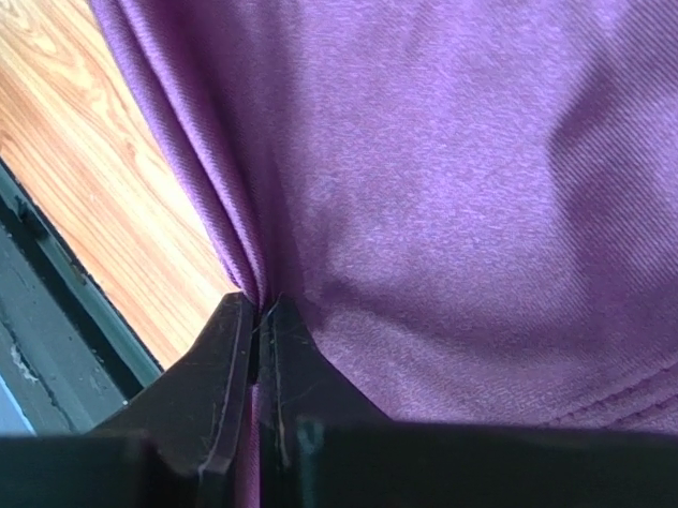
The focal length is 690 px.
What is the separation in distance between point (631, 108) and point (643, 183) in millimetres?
11

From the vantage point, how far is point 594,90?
0.351 ft

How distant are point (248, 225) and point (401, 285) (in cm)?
3.5

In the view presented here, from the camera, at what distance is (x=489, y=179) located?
0.401 ft

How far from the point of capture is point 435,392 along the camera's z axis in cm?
14.7

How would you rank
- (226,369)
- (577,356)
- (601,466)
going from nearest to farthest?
(601,466) → (226,369) → (577,356)

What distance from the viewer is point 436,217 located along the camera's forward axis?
0.131 meters

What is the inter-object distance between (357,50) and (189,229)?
9.4 centimetres

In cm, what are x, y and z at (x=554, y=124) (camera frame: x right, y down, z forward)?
(3.3, -2.0, 11.2)

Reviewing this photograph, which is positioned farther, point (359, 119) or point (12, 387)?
point (12, 387)

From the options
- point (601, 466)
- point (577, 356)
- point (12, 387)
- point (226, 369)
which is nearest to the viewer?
point (601, 466)

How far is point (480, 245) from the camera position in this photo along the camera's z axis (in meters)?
0.127

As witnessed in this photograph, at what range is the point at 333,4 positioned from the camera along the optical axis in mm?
132

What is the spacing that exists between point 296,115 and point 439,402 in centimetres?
6.7

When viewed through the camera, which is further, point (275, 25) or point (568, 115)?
point (275, 25)

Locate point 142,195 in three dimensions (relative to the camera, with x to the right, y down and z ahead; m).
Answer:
(-0.065, -0.019, 0.220)

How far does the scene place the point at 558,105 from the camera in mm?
110

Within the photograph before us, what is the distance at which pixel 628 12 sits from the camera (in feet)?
0.328

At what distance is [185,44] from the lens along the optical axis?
0.500 feet

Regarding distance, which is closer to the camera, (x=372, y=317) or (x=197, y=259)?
(x=372, y=317)

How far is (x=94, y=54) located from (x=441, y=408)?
15.2cm

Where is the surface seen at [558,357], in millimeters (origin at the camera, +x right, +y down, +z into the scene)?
(38, 18, 128)
